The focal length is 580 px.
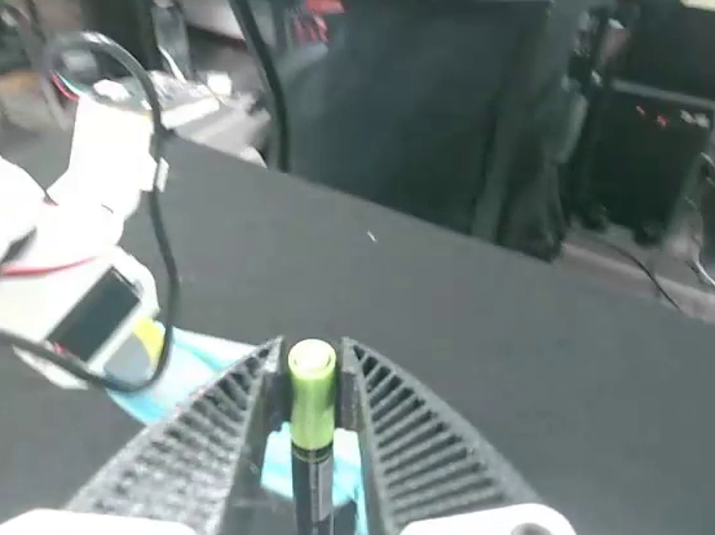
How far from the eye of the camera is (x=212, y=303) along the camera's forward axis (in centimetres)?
48.0

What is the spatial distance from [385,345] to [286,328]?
8.0 cm

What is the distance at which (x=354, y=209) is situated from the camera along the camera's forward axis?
56.4 cm

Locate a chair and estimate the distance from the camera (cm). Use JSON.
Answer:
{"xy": [414, 89], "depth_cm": 74.4}

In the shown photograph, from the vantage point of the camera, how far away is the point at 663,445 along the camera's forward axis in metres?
0.397

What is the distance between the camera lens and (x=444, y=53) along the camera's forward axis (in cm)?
70.3

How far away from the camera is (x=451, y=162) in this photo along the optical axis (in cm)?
80.8

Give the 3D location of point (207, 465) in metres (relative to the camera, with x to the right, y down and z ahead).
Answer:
(-0.024, 0.031, 0.092)

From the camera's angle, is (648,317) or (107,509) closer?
(107,509)

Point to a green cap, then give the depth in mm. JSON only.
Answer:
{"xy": [312, 379], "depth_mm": 129}

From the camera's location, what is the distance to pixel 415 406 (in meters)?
0.112

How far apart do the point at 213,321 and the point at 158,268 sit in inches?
3.48

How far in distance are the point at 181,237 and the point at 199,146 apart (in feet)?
0.485

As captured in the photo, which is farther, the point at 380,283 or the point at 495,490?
the point at 380,283

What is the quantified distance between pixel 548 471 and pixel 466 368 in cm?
9.0

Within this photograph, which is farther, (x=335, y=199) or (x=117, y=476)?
(x=335, y=199)

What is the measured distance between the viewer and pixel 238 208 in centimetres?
56.5

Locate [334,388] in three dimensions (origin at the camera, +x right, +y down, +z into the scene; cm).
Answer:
(-0.5, 2.8, 13.4)

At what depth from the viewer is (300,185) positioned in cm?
59.2
